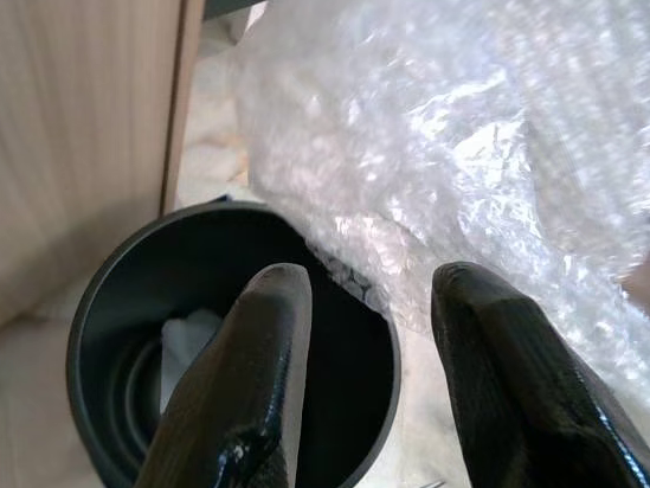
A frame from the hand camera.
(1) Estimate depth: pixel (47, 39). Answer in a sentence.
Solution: In camera coordinates, pixel (47, 39) has a depth of 27.6 cm.
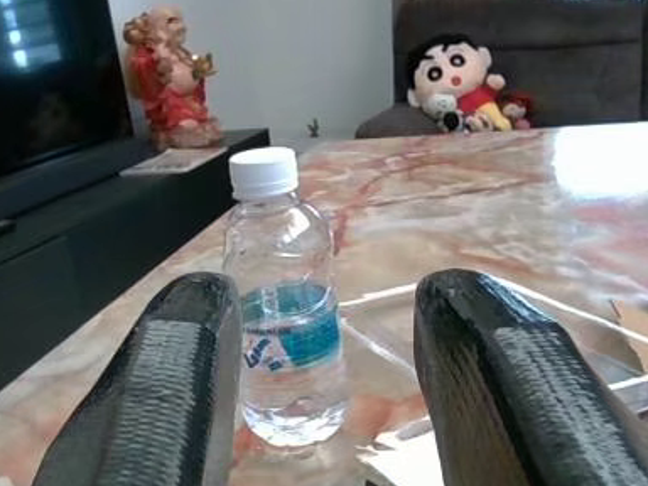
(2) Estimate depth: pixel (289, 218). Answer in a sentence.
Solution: In camera coordinates, pixel (289, 218) has a depth of 30.4 cm.
